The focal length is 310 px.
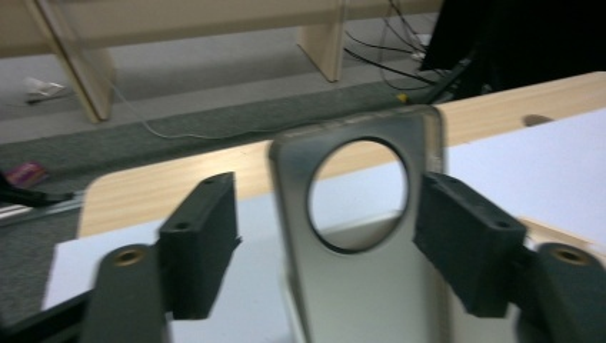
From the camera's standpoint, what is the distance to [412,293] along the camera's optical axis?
6.04 inches

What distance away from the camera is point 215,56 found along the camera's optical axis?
1.99m

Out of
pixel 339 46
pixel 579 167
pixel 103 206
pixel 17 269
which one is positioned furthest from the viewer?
pixel 339 46

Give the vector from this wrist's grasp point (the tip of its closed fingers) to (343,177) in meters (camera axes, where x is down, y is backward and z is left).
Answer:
(-0.001, -0.187, -0.030)

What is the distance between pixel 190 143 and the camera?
4.561ft

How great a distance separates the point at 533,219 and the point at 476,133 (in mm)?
155

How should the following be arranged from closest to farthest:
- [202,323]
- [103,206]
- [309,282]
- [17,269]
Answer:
[309,282], [202,323], [103,206], [17,269]

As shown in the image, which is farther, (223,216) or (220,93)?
(220,93)

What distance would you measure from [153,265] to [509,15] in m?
1.49

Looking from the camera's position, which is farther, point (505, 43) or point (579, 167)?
point (505, 43)

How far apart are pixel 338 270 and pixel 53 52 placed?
5.089 ft

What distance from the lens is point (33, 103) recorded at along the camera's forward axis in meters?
1.57

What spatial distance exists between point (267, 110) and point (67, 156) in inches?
35.43

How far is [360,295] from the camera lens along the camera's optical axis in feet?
0.46

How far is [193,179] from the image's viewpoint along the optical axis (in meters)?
0.33

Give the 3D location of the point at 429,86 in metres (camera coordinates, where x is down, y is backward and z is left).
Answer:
(-0.478, -1.734, -0.711)

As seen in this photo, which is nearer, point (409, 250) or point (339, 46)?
point (409, 250)

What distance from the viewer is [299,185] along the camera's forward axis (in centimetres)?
11.9

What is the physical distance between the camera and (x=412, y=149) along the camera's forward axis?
0.14 meters

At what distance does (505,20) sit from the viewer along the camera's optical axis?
46.15 inches

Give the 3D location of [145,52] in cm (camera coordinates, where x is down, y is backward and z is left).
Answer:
(-77.5, -199.8, 102.1)

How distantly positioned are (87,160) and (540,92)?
152.2 cm

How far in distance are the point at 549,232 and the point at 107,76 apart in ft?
6.36

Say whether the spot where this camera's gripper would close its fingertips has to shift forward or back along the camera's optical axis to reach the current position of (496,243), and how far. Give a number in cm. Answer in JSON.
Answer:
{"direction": "back", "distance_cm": 4.5}

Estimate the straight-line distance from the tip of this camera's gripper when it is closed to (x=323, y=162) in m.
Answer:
0.01

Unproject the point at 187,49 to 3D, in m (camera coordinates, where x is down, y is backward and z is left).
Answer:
(-0.813, -2.052, 0.762)

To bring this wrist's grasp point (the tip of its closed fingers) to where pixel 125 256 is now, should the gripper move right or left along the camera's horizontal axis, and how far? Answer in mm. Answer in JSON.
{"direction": "left", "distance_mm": 47}
